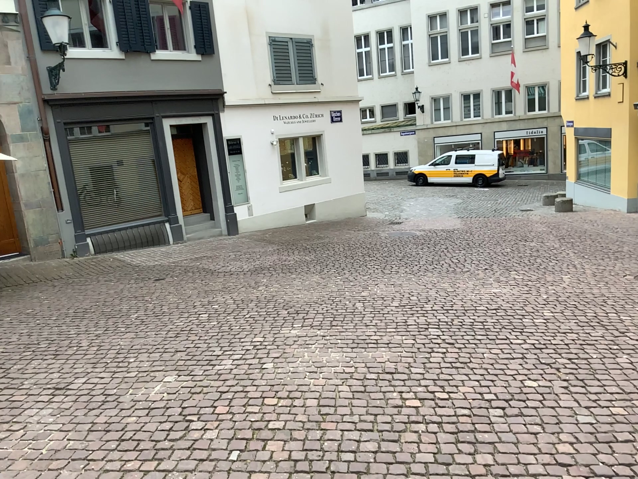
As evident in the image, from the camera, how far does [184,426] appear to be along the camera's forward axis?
3199 millimetres

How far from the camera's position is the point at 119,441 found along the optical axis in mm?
3043

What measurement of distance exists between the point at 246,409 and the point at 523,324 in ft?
9.50

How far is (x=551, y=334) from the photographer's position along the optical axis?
4691 millimetres

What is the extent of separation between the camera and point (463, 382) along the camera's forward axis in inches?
147

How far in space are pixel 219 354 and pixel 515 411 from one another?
2.38m

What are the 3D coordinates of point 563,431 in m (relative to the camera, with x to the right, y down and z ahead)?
(1.41, 1.08, 3.00)

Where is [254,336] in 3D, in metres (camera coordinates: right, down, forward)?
(-0.55, 0.90, 4.91)

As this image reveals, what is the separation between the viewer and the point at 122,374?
4.13m

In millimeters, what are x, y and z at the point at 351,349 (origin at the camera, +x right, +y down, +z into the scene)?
(319, 920, 4461)

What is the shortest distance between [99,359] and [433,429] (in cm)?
291

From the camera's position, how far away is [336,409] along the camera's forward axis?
335 cm

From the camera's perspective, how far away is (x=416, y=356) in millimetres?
4246

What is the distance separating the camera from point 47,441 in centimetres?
306

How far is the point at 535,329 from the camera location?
15.9 ft
